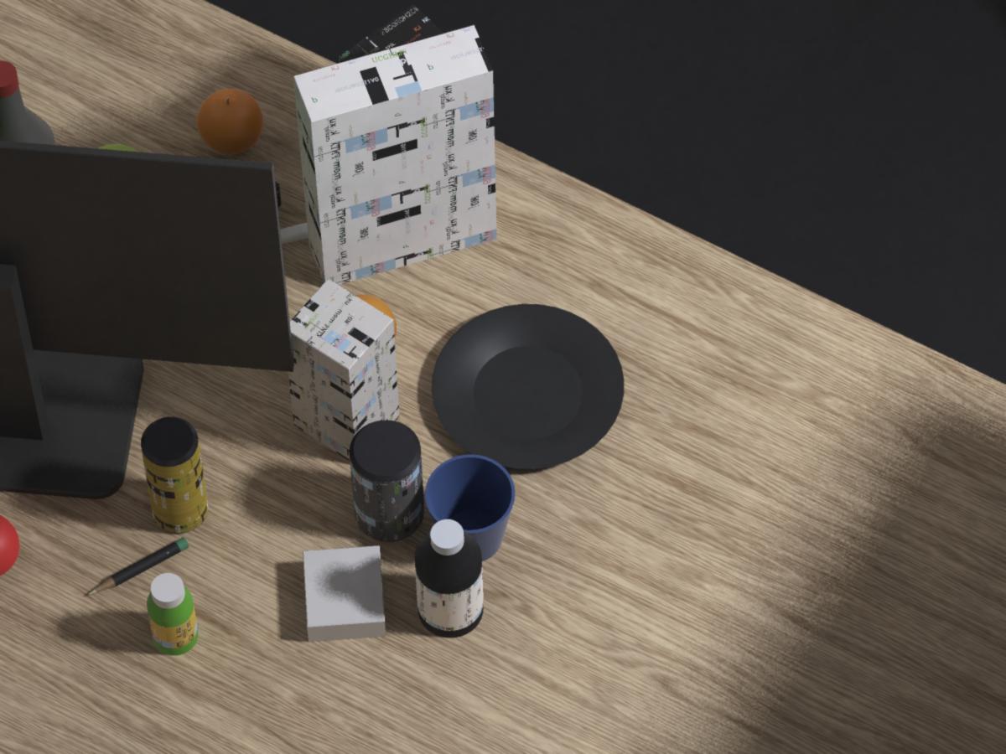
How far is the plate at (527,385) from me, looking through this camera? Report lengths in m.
4.01 metres.
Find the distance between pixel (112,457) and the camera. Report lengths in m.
3.97 metres.
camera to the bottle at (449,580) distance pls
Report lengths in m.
3.79 metres.
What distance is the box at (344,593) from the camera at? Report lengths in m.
3.87 metres.
